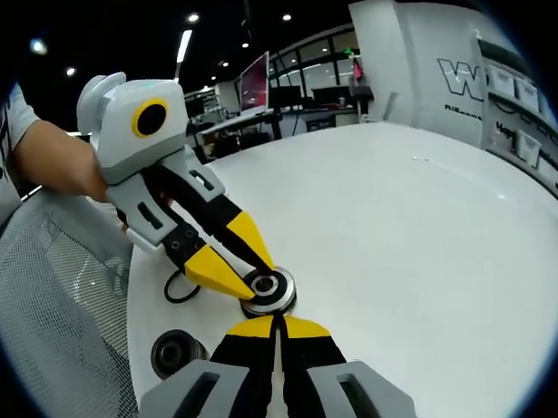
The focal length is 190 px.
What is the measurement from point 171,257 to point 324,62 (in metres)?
3.979

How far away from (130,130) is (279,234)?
16.9 centimetres

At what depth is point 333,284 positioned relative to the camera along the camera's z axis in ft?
0.457

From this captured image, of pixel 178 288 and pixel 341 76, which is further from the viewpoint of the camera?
pixel 341 76

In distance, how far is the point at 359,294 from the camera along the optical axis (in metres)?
0.126

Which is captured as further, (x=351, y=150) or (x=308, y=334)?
(x=351, y=150)

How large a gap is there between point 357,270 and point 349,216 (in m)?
0.079

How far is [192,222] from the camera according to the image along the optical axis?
0.261 m

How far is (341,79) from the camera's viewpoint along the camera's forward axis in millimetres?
2684

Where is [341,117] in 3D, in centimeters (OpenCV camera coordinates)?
(70.6, -104.9, 192.4)

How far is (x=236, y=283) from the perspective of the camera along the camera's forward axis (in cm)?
11.1

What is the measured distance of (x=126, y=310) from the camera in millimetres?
135

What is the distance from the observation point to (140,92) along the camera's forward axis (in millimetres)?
70

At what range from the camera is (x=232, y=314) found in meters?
0.129

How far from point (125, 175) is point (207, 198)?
65 millimetres

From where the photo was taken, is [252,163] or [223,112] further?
[223,112]

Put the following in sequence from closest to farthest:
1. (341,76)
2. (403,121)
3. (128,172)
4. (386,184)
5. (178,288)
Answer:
(128,172) → (178,288) → (386,184) → (403,121) → (341,76)

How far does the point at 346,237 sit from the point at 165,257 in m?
0.208

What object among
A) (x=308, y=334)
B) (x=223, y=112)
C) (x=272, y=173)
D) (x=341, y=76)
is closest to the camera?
(x=308, y=334)

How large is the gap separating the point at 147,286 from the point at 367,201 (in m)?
0.283

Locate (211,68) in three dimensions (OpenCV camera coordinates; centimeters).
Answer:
(-151.5, -325.9, 333.9)

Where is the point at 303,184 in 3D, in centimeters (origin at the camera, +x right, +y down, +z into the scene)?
(3.8, -3.9, 29.9)

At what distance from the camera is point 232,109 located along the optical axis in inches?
175.20
